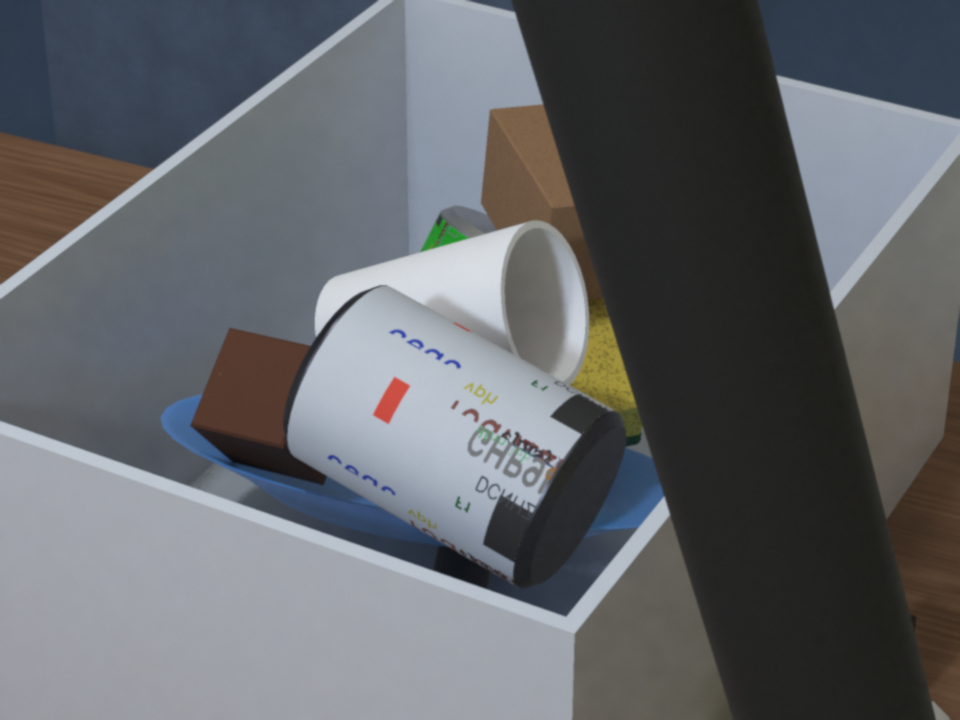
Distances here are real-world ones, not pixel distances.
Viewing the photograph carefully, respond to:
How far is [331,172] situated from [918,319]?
0.29 meters

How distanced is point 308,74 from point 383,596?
0.38 m

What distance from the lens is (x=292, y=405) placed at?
932 millimetres

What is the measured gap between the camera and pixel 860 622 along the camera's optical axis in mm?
660

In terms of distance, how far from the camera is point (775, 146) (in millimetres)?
590

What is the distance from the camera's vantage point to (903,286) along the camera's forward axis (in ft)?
3.56

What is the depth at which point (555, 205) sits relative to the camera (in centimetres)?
106.8

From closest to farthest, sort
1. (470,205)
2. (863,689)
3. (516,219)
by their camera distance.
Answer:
(863,689)
(516,219)
(470,205)

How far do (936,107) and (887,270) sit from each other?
218.9 centimetres

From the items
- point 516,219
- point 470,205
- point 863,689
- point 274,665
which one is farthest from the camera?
point 470,205

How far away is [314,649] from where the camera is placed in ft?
2.97

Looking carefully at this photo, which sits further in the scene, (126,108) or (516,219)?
(126,108)

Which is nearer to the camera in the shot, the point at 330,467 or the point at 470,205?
the point at 330,467

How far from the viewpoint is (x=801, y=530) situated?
2.096 ft

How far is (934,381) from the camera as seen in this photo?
3.866 feet

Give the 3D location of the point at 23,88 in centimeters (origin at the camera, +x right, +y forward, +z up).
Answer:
(-58.1, 323.0, 34.6)

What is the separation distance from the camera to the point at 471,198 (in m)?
1.29

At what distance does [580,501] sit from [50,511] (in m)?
0.20

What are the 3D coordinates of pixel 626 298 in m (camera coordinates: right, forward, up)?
(0.035, 0.607, 0.015)

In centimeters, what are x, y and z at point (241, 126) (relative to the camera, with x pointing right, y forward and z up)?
(-10.7, 113.8, 10.5)

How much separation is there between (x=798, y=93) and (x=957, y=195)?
9.0 cm

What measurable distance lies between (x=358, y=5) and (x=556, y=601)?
1472 millimetres

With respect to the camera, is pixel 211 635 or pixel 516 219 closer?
pixel 211 635
